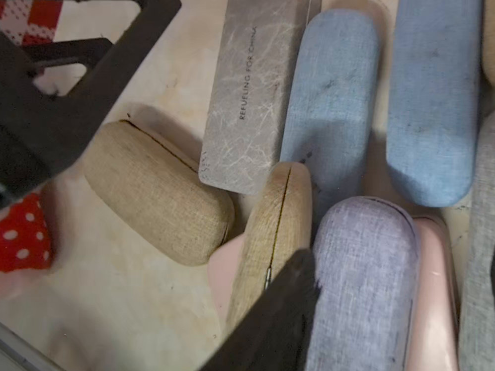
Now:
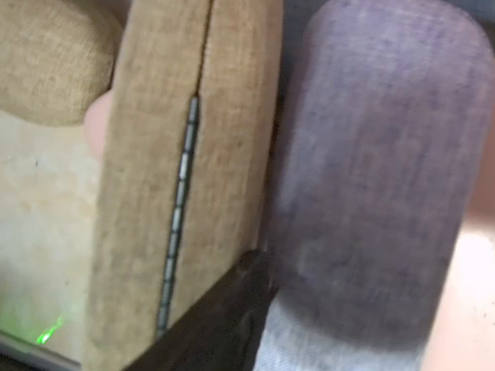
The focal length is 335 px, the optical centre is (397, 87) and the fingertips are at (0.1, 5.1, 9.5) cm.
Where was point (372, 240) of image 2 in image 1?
[352, 346]
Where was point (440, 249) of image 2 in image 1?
[388, 351]
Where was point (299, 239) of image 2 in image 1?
[314, 347]
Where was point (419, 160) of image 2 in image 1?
[373, 297]
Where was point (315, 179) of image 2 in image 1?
[323, 309]
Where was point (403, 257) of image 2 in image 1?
[368, 356]
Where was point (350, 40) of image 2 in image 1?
[339, 231]
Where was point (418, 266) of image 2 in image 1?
[376, 362]
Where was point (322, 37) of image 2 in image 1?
[326, 229]
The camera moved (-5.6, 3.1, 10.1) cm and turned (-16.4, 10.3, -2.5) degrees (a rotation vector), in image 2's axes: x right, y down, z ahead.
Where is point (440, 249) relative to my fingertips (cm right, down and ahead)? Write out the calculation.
Same point in image 1: (388, 351)
Lens distortion: small
With the camera's turn undone = (388, 351) rotated by (16.4, -10.3, 2.5) degrees = (324, 223)
Shift in x = 324 - 440 = -116 px
Pixels from centre = 324 - 397 = -73 px
Depth = (focal length × move right - pixels from centre × move ahead) / shift = (335 × (-5.6) - (-73) × 10.1) / (-116) = (-1876 - (-737.3)) / (-116) = -1138.7 / (-116) = 9.8 cm
Right of the camera ≈ 1.2 cm
Down from the camera ≈ 4.4 cm
From the fingertips = (right, down, depth) - fingertips = (1.2, 4.4, 9.8) - (0.1, 5.1, 9.5) = (1.1, -0.7, 0.3) cm
Would closing now pinch that exact spot? maybe
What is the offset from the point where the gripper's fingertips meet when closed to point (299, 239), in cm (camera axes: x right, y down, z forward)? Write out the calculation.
Same point in image 1: (314, 347)
Lens distortion: small, but non-square pixels can throw off triangulation
Depth ≈ 9.4 cm
Right of the camera ≈ -2.8 cm
Down from the camera ≈ 4.0 cm
From the fingertips = (right, down, depth) - fingertips = (-2.8, 4.0, 9.4) - (0.1, 5.1, 9.5) = (-2.9, -1.1, -0.1) cm
Would closing now pinch that exact spot? maybe
